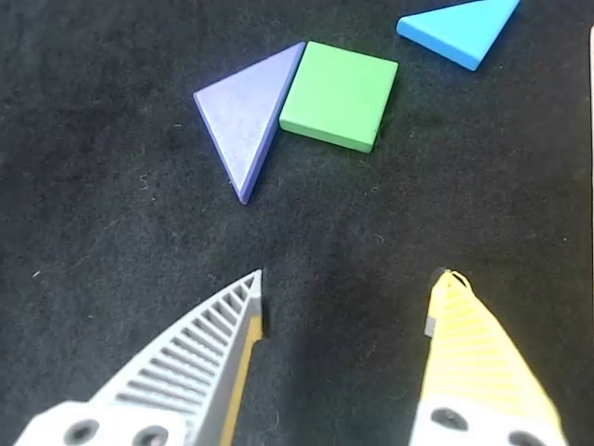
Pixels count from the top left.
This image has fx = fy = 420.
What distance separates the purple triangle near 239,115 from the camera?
16.5 centimeters, roughly.
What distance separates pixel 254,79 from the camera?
16.7 centimeters, roughly.
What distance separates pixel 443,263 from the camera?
15.6 centimeters, roughly.
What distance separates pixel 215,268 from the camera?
16.2 centimeters, roughly.
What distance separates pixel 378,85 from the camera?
16.1 centimeters, roughly.
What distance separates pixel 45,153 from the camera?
17.4 centimeters, roughly.
